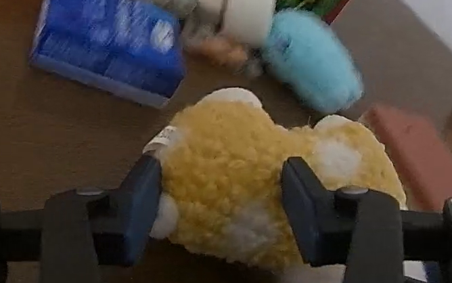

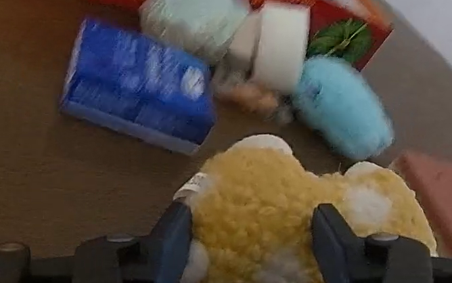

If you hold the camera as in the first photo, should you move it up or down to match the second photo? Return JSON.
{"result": "up"}
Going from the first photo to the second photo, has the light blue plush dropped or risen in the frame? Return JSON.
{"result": "dropped"}
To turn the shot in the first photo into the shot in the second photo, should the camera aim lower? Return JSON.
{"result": "no"}
